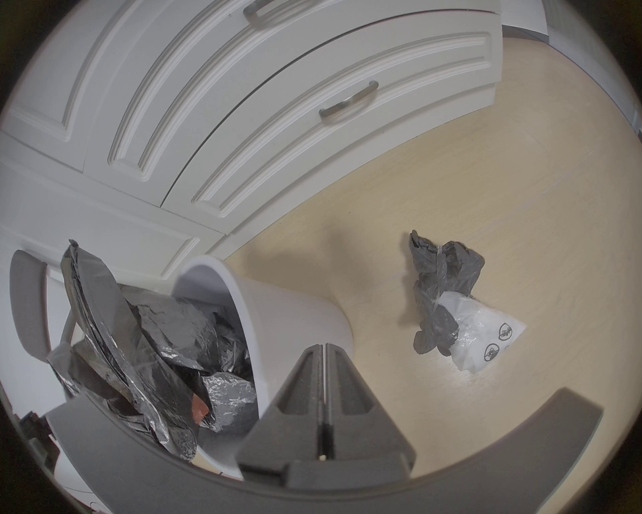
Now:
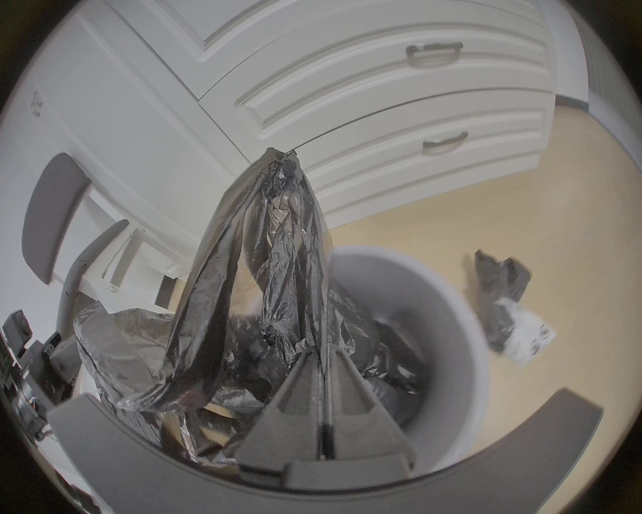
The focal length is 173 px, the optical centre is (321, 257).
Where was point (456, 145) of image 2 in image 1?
[368, 101]
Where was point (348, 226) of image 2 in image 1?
[278, 222]
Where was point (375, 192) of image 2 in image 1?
[288, 184]
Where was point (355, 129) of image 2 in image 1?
[228, 129]
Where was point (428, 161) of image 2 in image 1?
[337, 131]
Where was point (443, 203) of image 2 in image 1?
[375, 172]
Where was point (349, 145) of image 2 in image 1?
[231, 148]
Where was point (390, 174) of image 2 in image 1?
[295, 160]
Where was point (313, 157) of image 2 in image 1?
[201, 175]
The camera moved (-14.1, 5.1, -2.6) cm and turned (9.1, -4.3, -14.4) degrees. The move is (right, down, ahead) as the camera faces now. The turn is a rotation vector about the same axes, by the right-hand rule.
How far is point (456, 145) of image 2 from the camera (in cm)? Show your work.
In image 1: (368, 101)
Lens distortion: too large to triangulate
Depth by eye ~ 27.7 cm
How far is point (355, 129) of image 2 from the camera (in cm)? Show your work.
In image 1: (228, 129)
Lens distortion: too large to triangulate
Depth by eye ~ 27.2 cm
